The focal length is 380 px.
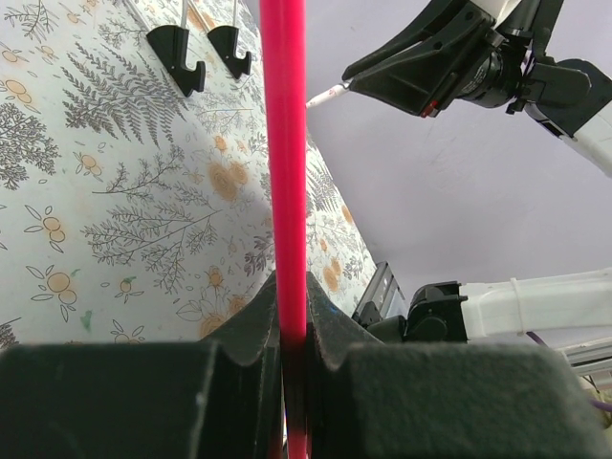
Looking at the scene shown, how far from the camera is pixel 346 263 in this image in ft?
2.03

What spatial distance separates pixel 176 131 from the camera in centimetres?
36.5

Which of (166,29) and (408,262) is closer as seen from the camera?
(166,29)

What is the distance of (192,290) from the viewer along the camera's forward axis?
300 millimetres

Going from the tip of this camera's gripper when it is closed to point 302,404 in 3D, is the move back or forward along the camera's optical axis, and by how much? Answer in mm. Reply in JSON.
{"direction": "back", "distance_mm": 51}

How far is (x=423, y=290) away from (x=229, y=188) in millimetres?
292

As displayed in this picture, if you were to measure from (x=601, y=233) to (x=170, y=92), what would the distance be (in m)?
0.73

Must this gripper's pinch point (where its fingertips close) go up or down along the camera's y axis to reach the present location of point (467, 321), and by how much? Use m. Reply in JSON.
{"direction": "down", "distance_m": 0.089}

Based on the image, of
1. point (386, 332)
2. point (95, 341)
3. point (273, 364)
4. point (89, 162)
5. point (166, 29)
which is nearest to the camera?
point (273, 364)

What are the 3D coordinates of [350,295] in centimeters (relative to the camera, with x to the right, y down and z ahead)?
(7.9, 9.6, 57.3)

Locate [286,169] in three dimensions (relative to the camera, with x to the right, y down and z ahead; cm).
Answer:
(-0.2, -1.2, 6.8)

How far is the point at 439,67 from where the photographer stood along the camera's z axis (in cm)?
33.6

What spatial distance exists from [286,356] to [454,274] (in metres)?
0.75

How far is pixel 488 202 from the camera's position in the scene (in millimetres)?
703

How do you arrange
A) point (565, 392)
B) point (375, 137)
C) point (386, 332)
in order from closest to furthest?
point (565, 392), point (386, 332), point (375, 137)

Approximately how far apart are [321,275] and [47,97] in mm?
366

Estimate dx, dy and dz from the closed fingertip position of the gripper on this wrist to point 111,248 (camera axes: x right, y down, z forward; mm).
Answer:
(-125, -8, 102)

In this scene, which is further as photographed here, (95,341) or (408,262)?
(408,262)

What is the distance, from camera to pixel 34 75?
25.4cm

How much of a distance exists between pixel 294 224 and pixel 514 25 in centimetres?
41.7

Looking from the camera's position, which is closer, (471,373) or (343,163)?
(471,373)

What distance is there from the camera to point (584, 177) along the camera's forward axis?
63.9cm

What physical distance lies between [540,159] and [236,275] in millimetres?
595

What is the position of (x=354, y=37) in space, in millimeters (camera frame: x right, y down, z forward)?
(106, -372, 710)

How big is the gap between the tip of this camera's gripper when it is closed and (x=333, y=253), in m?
0.44

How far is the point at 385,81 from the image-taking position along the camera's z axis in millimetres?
340

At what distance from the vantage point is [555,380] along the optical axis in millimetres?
32
